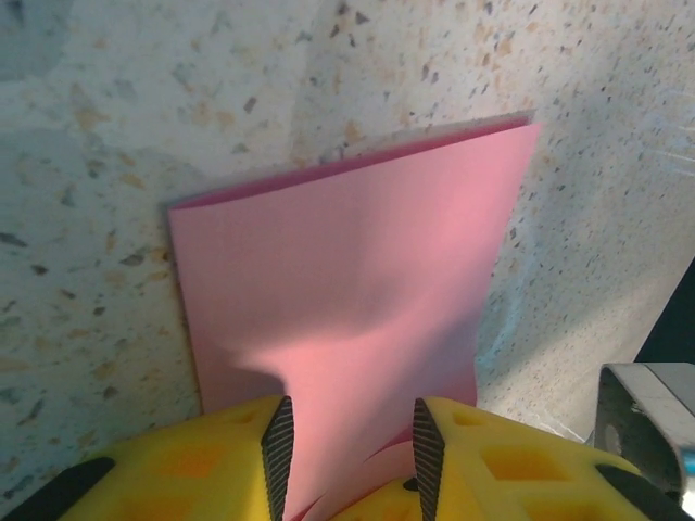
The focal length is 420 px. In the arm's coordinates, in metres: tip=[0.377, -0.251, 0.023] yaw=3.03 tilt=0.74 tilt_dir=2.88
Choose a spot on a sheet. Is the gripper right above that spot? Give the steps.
Sheet: at (348, 250)
Spot straight below the gripper: (321, 385)
Error right in the image ~ 0.008 m
Error up in the image ~ 0.034 m
Image right, in the arm's axes = (cos(yaw), sin(yaw)) = (cos(3.03), sin(3.03)) = (-0.994, 0.111)
Image up, in the arm's axes = (-sin(yaw), cos(yaw)) = (-0.111, -0.994)
Move = error right * image right + error up * image up = 0.008 * (-0.994, 0.111) + 0.034 * (-0.111, -0.994) = (-0.012, -0.033) m
New position = tip + move = (0.377, -0.251) + (-0.012, -0.033) = (0.365, -0.284) m
Length of the move = sqrt((-0.012)**2 + (-0.033)**2) = 0.035 m
Lined up (within 0.02 m)? 0.035 >= 0.02, so no
